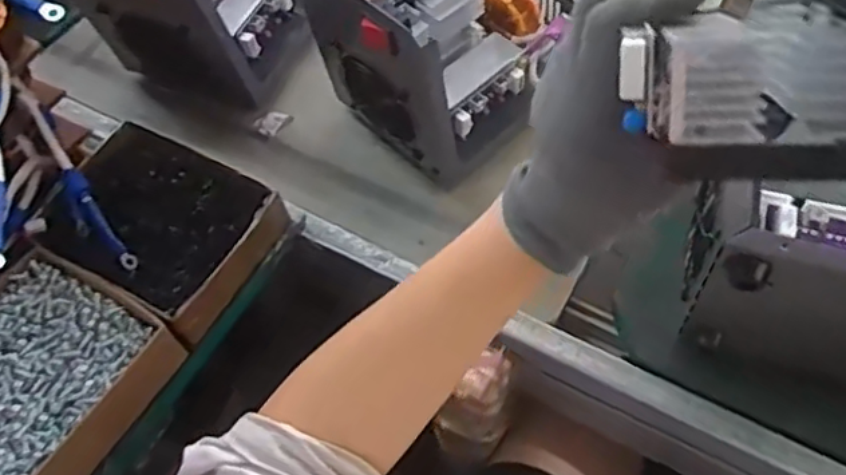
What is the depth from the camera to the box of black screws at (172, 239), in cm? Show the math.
Edge pixels: (82, 164), (248, 279)
Physical size across the line of sight: about 16.6 cm
Size in the image = sqrt((248 - 82)^2 + (279 - 164)^2) = 202 px
Focal length: about 740 px
Depth = focal length * physical size / size in the image = 740 * 16.6 / 202 = 60.8 cm
